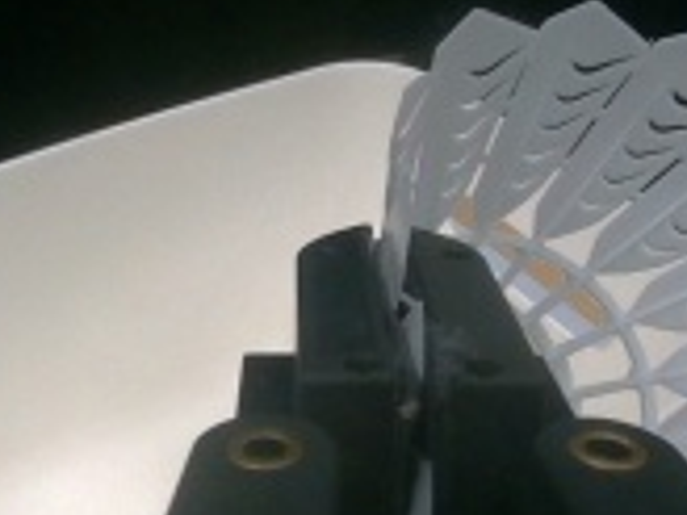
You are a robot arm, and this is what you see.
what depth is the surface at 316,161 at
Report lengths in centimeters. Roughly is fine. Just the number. 37
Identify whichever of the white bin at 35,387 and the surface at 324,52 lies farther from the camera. surface at 324,52
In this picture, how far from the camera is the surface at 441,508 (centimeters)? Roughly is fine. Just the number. 8
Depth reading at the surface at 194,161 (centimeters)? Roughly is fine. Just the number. 33
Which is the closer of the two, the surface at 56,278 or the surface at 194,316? surface at 56,278
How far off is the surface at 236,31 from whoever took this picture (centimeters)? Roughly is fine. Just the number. 138
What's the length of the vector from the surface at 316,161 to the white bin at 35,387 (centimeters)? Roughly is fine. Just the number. 14
